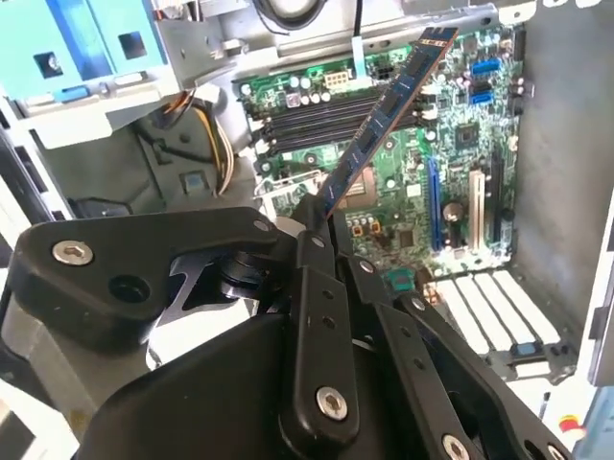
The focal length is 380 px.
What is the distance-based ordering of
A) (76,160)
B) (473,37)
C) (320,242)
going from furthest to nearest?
(473,37) → (76,160) → (320,242)

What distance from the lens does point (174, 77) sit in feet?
0.634

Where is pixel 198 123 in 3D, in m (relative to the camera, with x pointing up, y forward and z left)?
(0.100, 0.355, 0.102)

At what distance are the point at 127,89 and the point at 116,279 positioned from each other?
159mm

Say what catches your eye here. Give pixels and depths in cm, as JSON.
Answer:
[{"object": "ram", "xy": [384, 115], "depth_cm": 14.6}]

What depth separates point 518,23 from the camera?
0.311m

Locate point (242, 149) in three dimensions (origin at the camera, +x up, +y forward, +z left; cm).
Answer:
(7.7, 36.5, 6.2)

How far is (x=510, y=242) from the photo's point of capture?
0.406m

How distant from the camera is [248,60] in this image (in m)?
0.327

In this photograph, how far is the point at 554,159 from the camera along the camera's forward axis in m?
0.309

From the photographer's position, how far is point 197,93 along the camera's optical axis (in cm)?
30.7

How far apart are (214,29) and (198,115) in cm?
8.3

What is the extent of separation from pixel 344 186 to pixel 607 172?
8.47 inches

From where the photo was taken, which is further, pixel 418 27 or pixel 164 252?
pixel 418 27

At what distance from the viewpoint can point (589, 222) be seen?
0.282 meters

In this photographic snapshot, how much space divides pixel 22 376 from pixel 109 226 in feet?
0.108

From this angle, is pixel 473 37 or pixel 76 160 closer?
pixel 76 160

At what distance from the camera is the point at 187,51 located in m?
0.219
